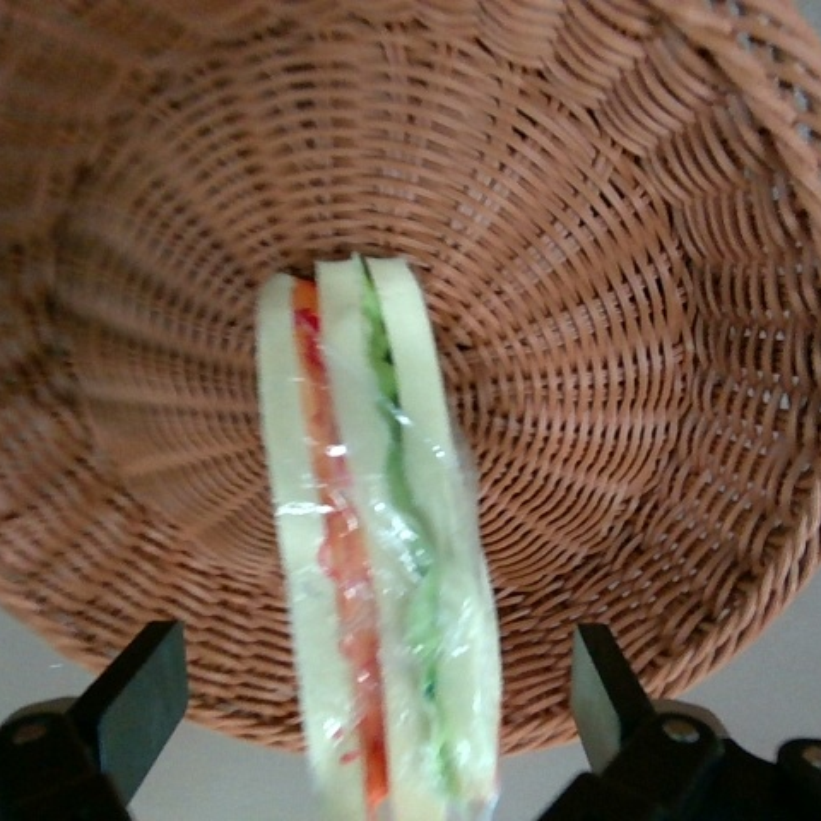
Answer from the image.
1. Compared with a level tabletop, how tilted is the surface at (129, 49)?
about 48°
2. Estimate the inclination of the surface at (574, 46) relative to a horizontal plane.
about 58°
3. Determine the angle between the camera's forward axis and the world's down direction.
about 30°
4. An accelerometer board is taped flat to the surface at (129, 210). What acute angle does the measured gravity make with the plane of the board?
about 88°
